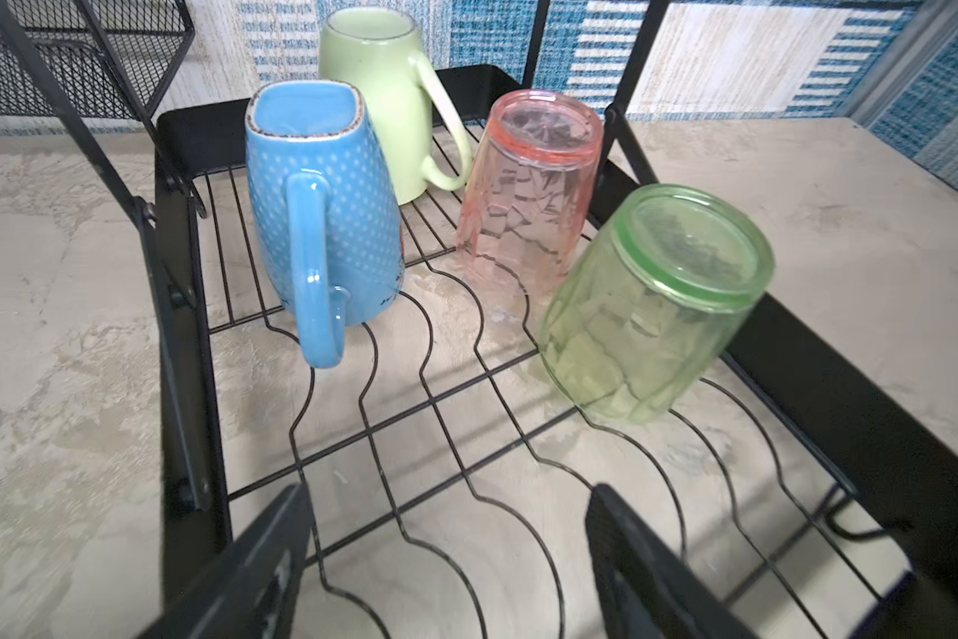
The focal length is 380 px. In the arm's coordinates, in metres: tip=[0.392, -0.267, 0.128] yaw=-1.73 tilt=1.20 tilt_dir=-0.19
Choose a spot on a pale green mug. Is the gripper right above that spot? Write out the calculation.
Pale green mug: pixel (372, 54)
Spot straight below the gripper: (430, 573)
Gap right in the picture ≈ -0.046 m
Gap up in the picture ≈ 0.211 m
Picture right, in the arm's axes = (cos(yaw), sin(yaw)) = (cos(-1.73), sin(-1.73)) = (-0.159, -0.987)
Picture up, in the arm's axes = (-sin(yaw), cos(yaw)) = (0.987, -0.159)
Move = gap right · picture right + gap up · picture up = -0.046 · (-0.159, -0.987) + 0.211 · (0.987, -0.159) = (0.216, 0.012) m
Target = tip + move = (0.392, -0.267) + (0.216, 0.012) = (0.608, -0.255) m
Distance to move = √(0.216² + 0.012²) = 0.216 m
Lined up (within 0.02 m)? 0.216 ≥ 0.02, so no
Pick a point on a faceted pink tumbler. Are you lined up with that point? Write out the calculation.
Faceted pink tumbler: pixel (534, 170)
Spot straight below the gripper: (430, 573)
Gap right in the picture ≈ 0.042 m
Gap up in the picture ≈ 0.141 m
Picture right, in the arm's axes = (cos(yaw), sin(yaw)) = (cos(-1.73), sin(-1.73)) = (-0.159, -0.987)
Picture up, in the arm's axes = (-sin(yaw), cos(yaw)) = (0.987, -0.159)
Move = gap right · picture right + gap up · picture up = 0.042 · (-0.159, -0.987) + 0.141 · (0.987, -0.159) = (0.132, -0.064) m
Target = tip + move = (0.392, -0.267) + (0.132, -0.064) = (0.524, -0.331) m
Distance to move = √(0.132² + (-0.064)²) = 0.147 m
Lined up (within 0.02 m)? 0.147 ≥ 0.02, so no
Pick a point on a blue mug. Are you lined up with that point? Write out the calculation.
Blue mug: pixel (326, 215)
Spot straight below the gripper: (430, 573)
Gap right in the picture ≈ -0.052 m
Gap up in the picture ≈ 0.102 m
Picture right, in the arm's axes = (cos(yaw), sin(yaw)) = (cos(-1.73), sin(-1.73)) = (-0.159, -0.987)
Picture up, in the arm's axes = (-sin(yaw), cos(yaw)) = (0.987, -0.159)
Move = gap right · picture right + gap up · picture up = -0.052 · (-0.159, -0.987) + 0.102 · (0.987, -0.159) = (0.109, 0.035) m
Target = tip + move = (0.392, -0.267) + (0.109, 0.035) = (0.501, -0.232) m
Distance to move = √(0.109² + 0.035²) = 0.114 m
Lined up (within 0.02 m)? 0.114 ≥ 0.02, so no
